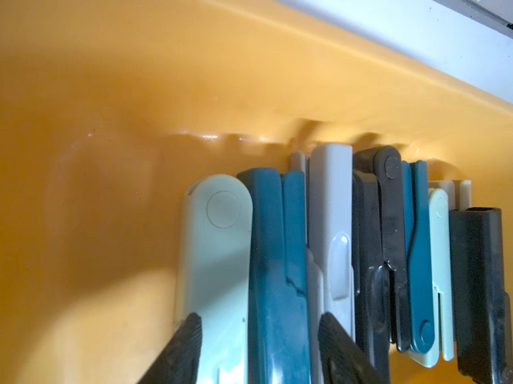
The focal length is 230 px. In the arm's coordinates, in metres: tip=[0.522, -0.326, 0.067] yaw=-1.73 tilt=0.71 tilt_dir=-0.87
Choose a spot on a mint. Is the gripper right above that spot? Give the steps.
Mint: pixel (217, 242)
Going straight down, the gripper lands at: (243, 308)
Offset right in the picture ≈ -0.013 m
Offset up in the picture ≈ 0.031 m
Picture right, in the arm's axes = (cos(yaw), sin(yaw)) = (cos(-1.73), sin(-1.73)) = (-0.159, -0.987)
Picture up, in the arm's axes = (-sin(yaw), cos(yaw)) = (0.987, -0.159)
Move = offset right × picture right + offset up × picture up = -0.013 × (-0.159, -0.987) + 0.031 × (0.987, -0.159) = (0.033, 0.008) m
Target = tip + move = (0.522, -0.326) + (0.033, 0.008) = (0.555, -0.318) m
Distance to move = √(0.033² + 0.008²) = 0.034 m
Lined up (within 0.02 m)? 0.034 ≥ 0.02, so no
